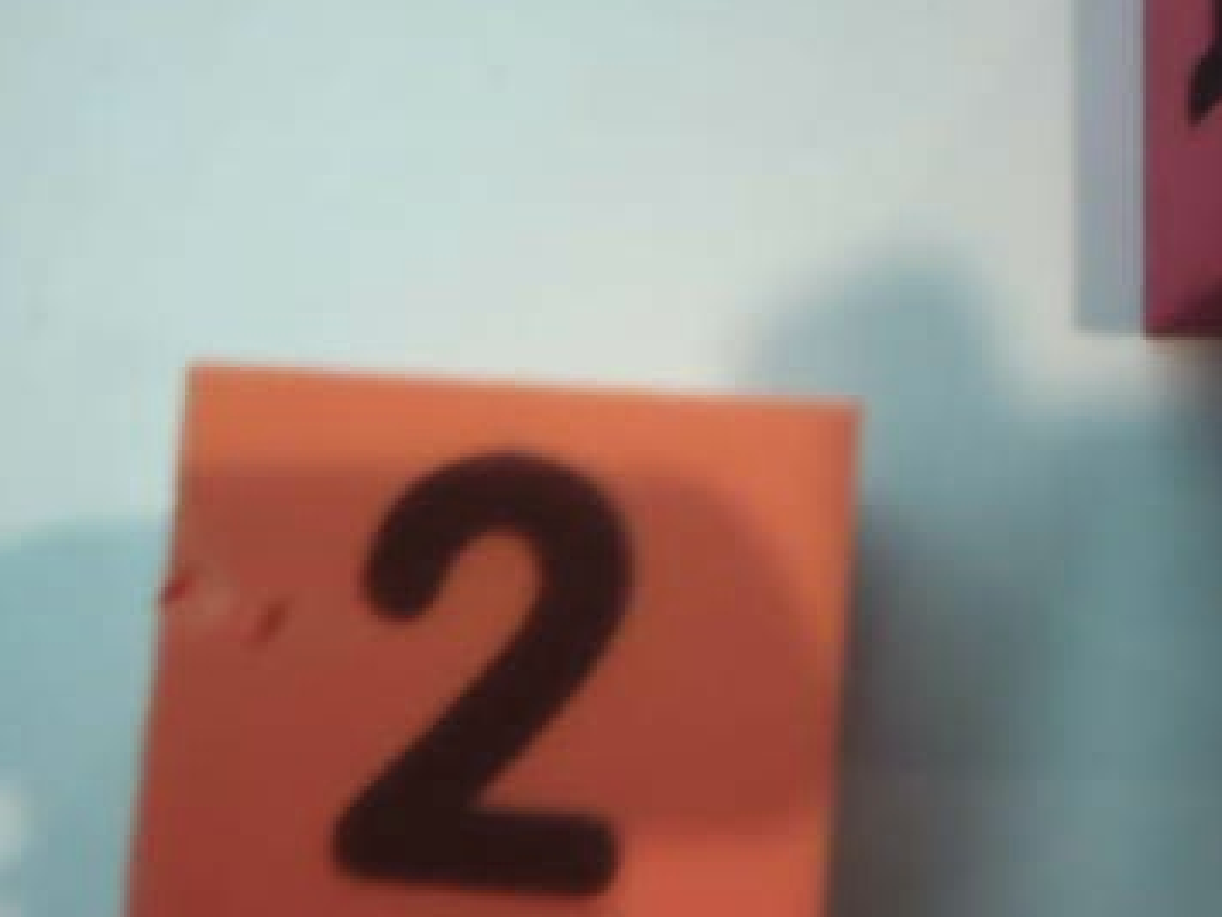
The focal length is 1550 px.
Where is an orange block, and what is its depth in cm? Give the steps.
Position in the image: (492, 750)
Endpoints: (152, 707), (834, 757)
Size in the image = sqrt((834 - 152)**2 + (757 - 707)**2) = 684 px
Physical size ~ 5.0 cm
Depth = focal length * physical size / size in the image = 1550 * 5.0 / 684 = 11.3 cm
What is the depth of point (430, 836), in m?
0.112
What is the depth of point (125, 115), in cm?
17.2
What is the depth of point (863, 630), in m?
0.161
